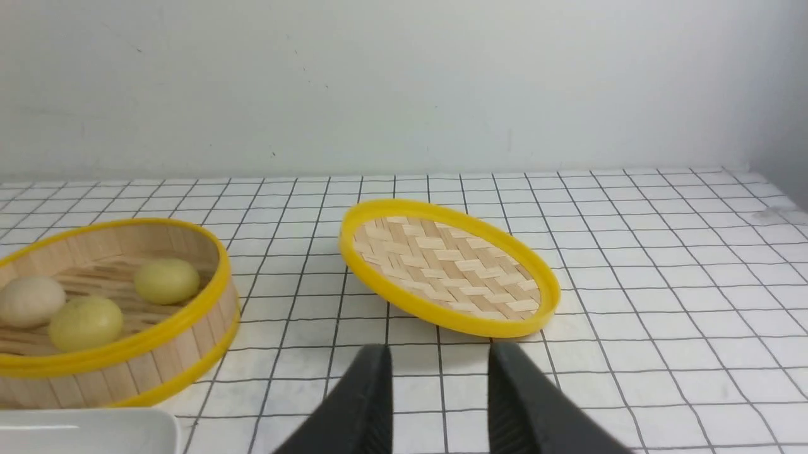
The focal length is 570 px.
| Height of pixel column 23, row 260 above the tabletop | 68 millimetres |
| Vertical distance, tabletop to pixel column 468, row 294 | 16 millimetres |
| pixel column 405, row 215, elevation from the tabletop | 45 millimetres |
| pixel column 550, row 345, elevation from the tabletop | 0 millimetres |
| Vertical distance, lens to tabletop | 351 millimetres |
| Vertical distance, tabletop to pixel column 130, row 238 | 56 millimetres |
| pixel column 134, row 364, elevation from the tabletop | 45 millimetres |
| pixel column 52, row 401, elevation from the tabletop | 25 millimetres |
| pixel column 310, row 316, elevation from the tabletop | 0 millimetres |
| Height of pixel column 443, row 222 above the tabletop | 32 millimetres |
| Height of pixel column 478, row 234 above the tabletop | 21 millimetres |
